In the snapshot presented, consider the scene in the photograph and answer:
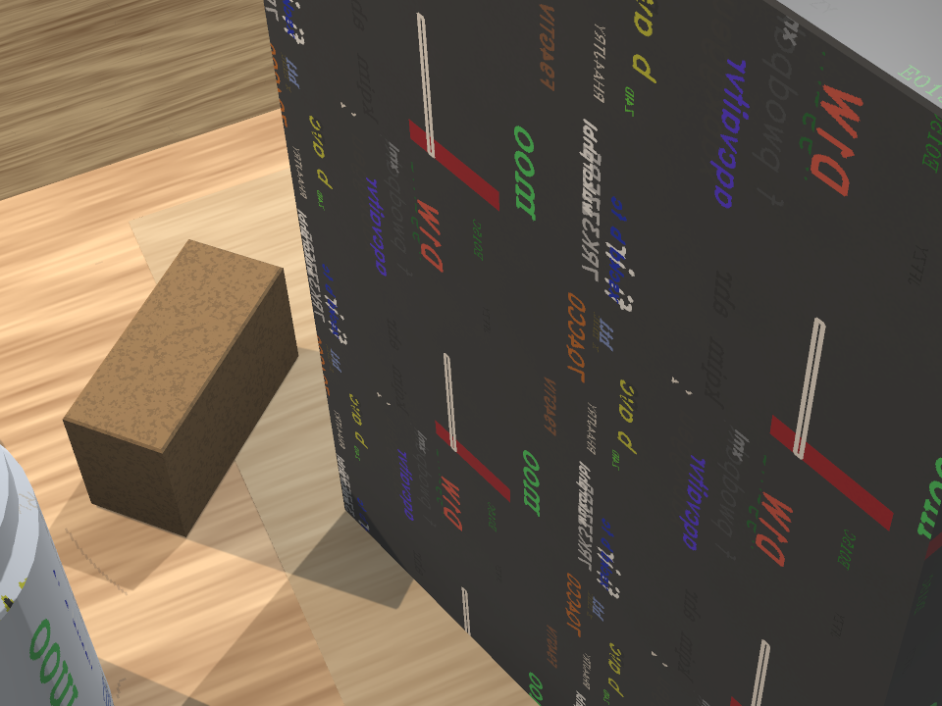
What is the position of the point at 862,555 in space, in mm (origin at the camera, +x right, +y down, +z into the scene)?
(74, 38, 351)

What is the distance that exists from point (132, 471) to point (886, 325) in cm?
31.8

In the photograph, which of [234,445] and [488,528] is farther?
[234,445]

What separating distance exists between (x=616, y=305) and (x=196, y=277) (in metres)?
0.251

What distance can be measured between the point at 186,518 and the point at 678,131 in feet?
0.997

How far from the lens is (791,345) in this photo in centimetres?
33.1

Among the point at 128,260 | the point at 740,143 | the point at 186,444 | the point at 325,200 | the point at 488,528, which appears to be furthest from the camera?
the point at 128,260

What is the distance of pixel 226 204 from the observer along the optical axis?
68.1cm

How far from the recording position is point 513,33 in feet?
1.144

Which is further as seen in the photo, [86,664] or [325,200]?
[86,664]

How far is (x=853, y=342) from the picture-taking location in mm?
315

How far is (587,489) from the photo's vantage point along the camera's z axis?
0.435 m

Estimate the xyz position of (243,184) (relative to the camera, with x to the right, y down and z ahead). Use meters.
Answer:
(-0.084, -0.062, 0.687)

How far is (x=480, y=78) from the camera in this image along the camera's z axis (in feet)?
1.208

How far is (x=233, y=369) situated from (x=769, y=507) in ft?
0.835

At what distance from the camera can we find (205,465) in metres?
0.586

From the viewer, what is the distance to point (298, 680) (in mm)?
555
